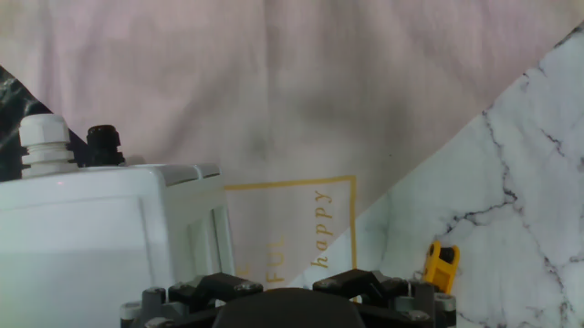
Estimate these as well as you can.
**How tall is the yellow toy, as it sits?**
I'd say 0.8 inches.

